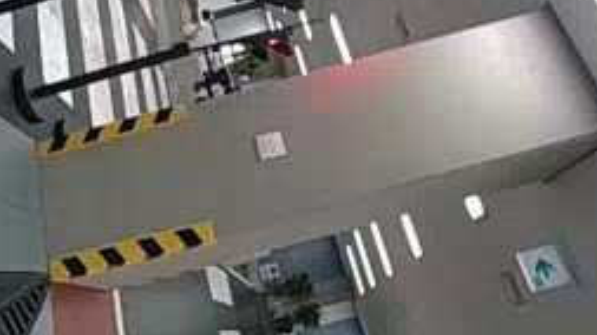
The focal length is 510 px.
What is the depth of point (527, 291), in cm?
362.8
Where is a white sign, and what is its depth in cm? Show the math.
Position in the image: (541, 263)
Endpoints: (536, 249), (552, 288)
Span in the image = sqrt((552 - 536)^2 + (288 - 249)^2) = 42 px
True span: about 22.9 cm
Distance = focal length * true span / span in the image = 510 * 22.9 / 42 = 278.1 cm
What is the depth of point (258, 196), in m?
2.395
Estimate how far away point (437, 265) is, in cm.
560.7
